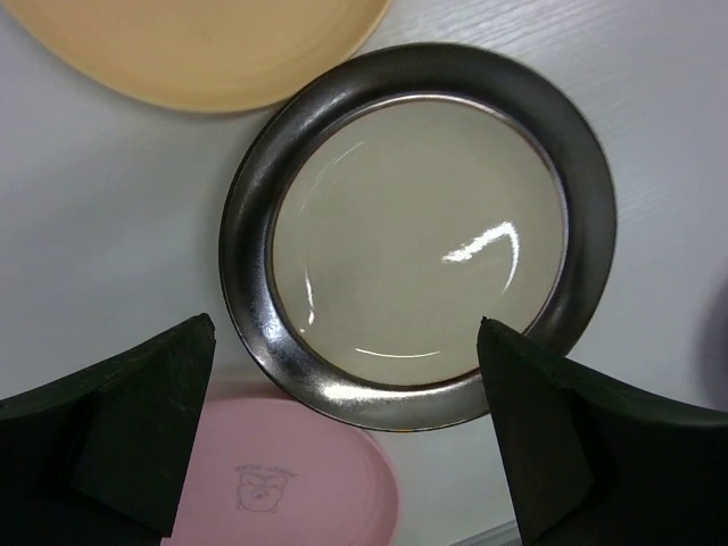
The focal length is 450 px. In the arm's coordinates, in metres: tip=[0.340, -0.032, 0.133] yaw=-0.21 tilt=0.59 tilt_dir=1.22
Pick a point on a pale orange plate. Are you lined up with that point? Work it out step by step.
Pale orange plate: pixel (200, 56)
Spot straight below the gripper: (336, 247)
Offset right in the image: about -0.066 m
Offset up in the image: about 0.104 m
Image right, in the arm's axes = (cos(yaw), sin(yaw)) = (cos(-0.21), sin(-0.21)) = (0.978, -0.208)
Image up, in the arm's axes = (-sin(yaw), cos(yaw)) = (0.208, 0.978)
Move = offset right * image right + offset up * image up = -0.066 * (0.978, -0.208) + 0.104 * (0.208, 0.978) = (-0.043, 0.115) m
New position = tip + move = (0.340, -0.032) + (-0.043, 0.115) = (0.297, 0.083) m
Distance to move = sqrt((-0.043)^2 + 0.115^2) = 0.123 m
Lined up (within 0.02 m)? 0.123 >= 0.02, so no
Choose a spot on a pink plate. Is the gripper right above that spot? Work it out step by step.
Pink plate: pixel (281, 474)
Spot straight below the gripper: (336, 247)
Offset right in the image: about -0.044 m
Offset up in the image: about -0.165 m
Image right, in the arm's axes = (cos(yaw), sin(yaw)) = (cos(-0.21), sin(-0.21)) = (0.978, -0.208)
Image up, in the arm's axes = (-sin(yaw), cos(yaw)) = (0.208, 0.978)
Move = offset right * image right + offset up * image up = -0.044 * (0.978, -0.208) + (-0.165) * (0.208, 0.978) = (-0.077, -0.152) m
New position = tip + move = (0.340, -0.032) + (-0.077, -0.152) = (0.263, -0.184) m
Distance to move = sqrt((-0.077)^2 + (-0.152)^2) = 0.170 m
Lined up (within 0.02 m)? 0.170 >= 0.02, so no
